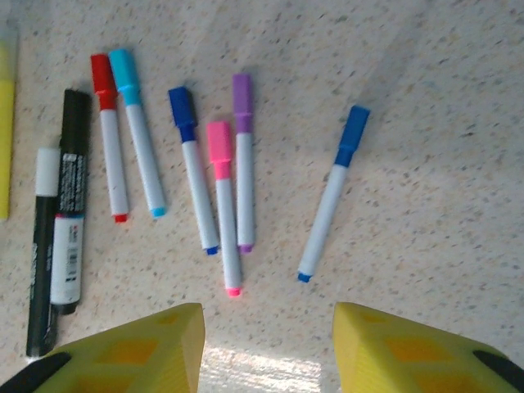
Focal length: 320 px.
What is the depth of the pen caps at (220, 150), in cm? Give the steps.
Actual size ≈ 3.4 cm
Edge pixels: (218, 121), (223, 177)
Size in the image = √((223 − 218)² + (177 − 121)²) = 56 px
Depth = focal length × actual size / size in the image = 320 × 3.4 / 56 = 19.4 cm
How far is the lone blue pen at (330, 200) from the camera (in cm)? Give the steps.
Actual size ≈ 10.7 cm
Edge pixels: (303, 282), (361, 108)
Size in the image = √((361 − 303)² + (282 − 108)²) = 183 px
Depth = focal length × actual size / size in the image = 320 × 10.7 / 183 = 18.7 cm
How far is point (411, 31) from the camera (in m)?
0.189
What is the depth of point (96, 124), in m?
0.212
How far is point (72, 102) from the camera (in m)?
0.201
